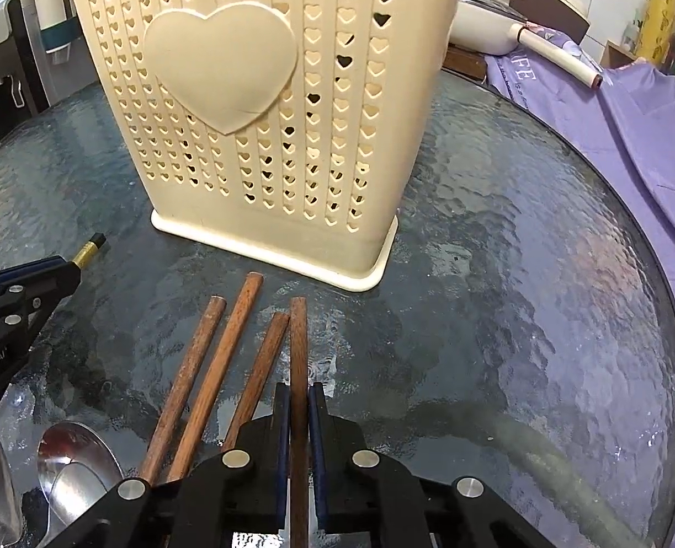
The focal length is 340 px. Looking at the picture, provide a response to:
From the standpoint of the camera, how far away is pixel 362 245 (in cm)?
14.1

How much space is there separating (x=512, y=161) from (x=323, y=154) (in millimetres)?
240

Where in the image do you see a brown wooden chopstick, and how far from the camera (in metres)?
(298, 347), 0.140 metres

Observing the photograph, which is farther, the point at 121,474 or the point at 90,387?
the point at 90,387

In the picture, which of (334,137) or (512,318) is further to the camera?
(512,318)

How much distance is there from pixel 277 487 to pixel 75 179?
0.273m

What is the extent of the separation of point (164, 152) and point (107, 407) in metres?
0.117

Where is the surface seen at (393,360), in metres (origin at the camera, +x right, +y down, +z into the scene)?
(0.025, 0.037, 0.144)

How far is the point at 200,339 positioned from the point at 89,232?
12.0 cm

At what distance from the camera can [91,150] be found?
23.3 cm

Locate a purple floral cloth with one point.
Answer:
(656, 181)

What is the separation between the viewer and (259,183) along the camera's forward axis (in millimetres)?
129

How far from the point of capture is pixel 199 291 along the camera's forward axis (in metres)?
0.154

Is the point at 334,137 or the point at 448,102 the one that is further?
the point at 448,102

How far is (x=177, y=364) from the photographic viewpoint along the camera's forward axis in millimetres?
131

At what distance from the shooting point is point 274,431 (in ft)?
0.277

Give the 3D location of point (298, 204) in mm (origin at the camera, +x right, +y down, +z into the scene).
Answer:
(-15, -28, 132)

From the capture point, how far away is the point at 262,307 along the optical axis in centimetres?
15.2

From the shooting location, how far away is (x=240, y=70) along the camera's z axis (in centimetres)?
8.9
